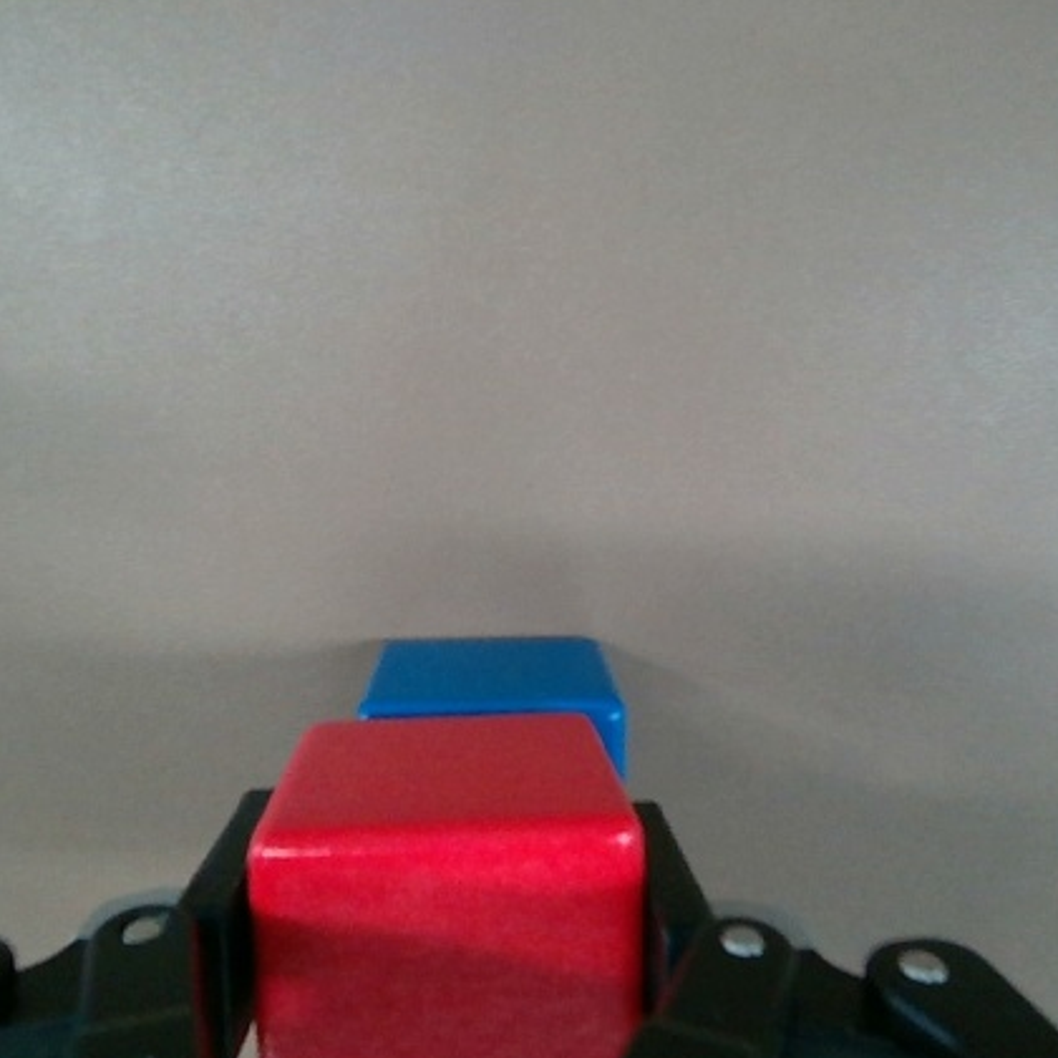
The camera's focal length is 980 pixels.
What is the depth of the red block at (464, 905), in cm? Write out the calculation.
Physical size ≈ 5.0 cm
Opposite edges: (250, 905), (643, 905)
Size in the image = 643 − 250 = 393 px
Depth = focal length × physical size / size in the image = 980 × 5.0 / 393 = 12.5 cm
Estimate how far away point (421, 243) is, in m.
0.213
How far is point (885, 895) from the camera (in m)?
0.234
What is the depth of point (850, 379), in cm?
22.1
